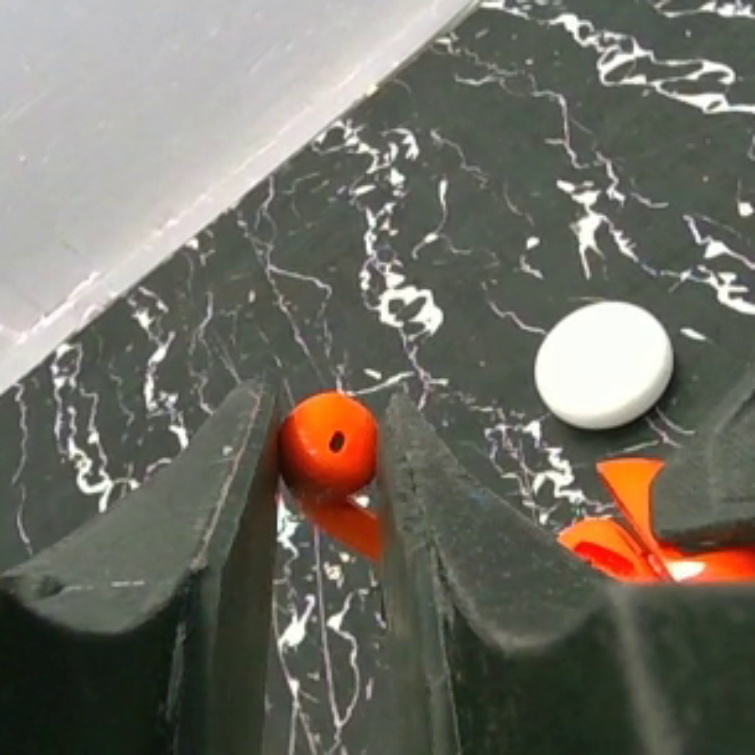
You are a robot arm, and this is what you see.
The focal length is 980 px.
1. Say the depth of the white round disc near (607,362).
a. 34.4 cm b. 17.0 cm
a.
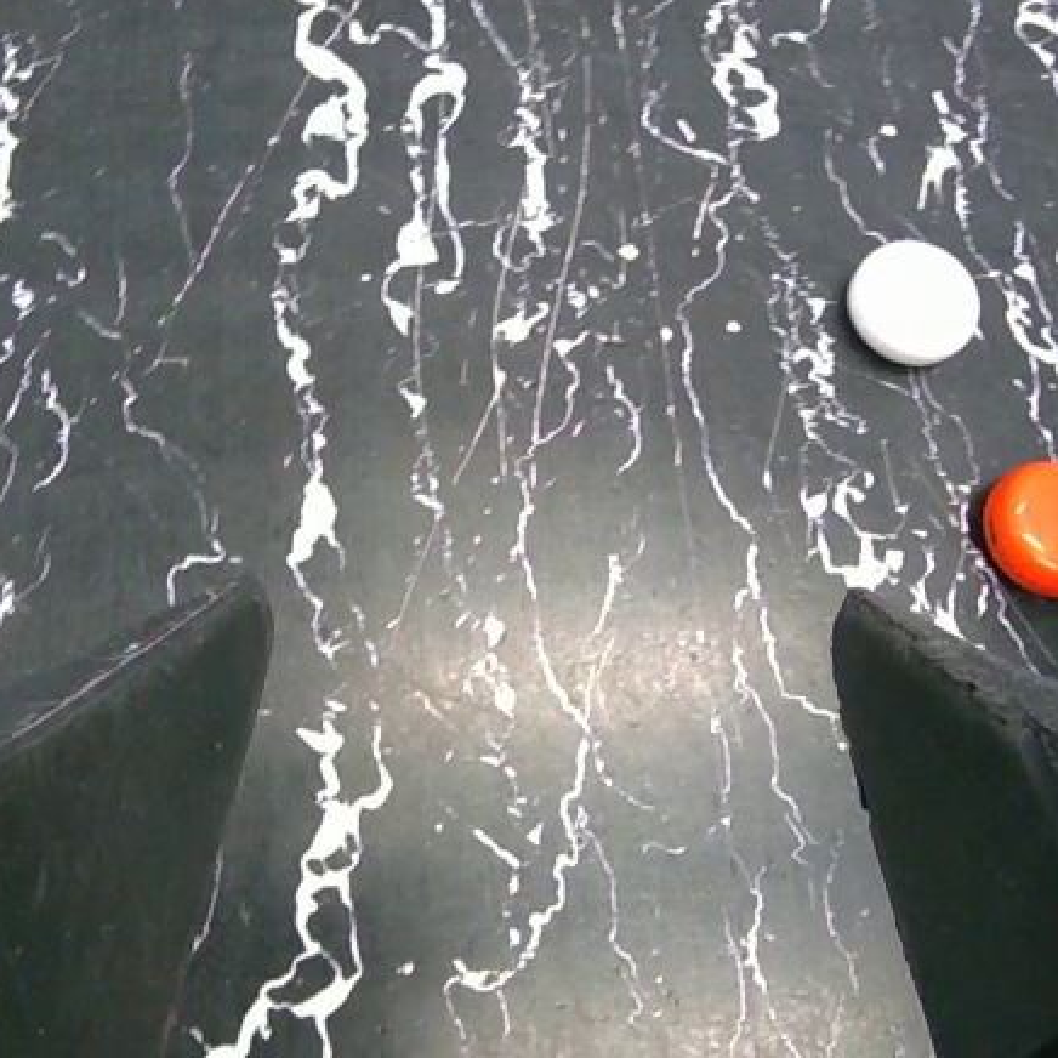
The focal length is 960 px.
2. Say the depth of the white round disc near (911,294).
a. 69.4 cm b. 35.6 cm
b.
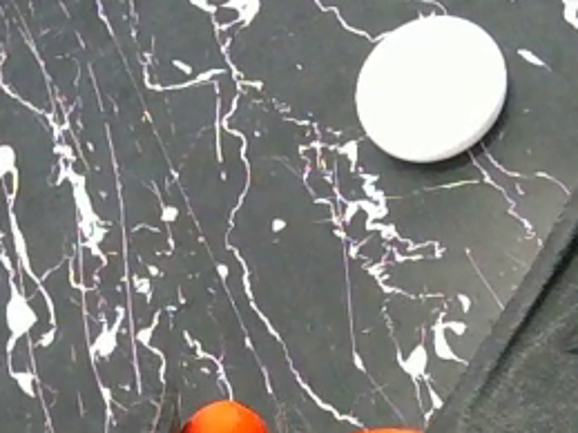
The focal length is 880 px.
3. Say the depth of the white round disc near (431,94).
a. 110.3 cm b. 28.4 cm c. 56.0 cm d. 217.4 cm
b.
